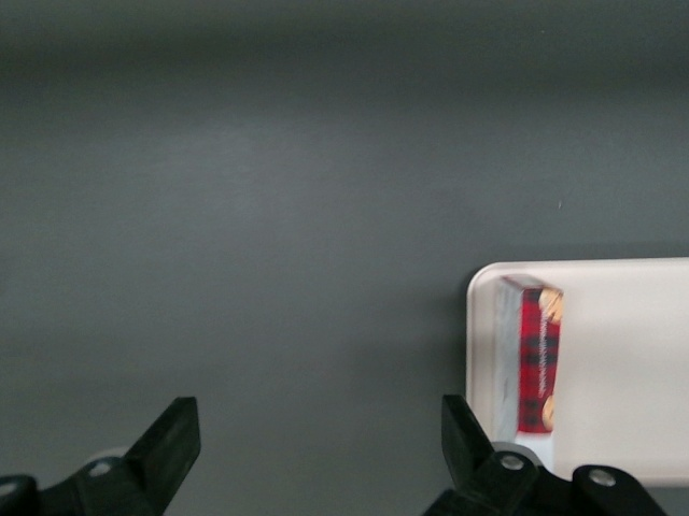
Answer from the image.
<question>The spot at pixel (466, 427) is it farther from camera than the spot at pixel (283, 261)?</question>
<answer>nope</answer>
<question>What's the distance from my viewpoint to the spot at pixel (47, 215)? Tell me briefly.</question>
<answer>Somewhere near 47.8cm.</answer>
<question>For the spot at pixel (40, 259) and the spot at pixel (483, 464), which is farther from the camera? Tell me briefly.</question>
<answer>My answer is the spot at pixel (40, 259).</answer>
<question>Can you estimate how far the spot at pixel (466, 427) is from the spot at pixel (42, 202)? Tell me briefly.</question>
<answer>Approximately 53.9cm.</answer>
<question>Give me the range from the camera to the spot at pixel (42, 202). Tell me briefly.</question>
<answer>It's roughly 47.8cm from the lens.</answer>
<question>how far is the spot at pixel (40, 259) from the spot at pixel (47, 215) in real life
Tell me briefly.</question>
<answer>I'd say 5.2cm.</answer>
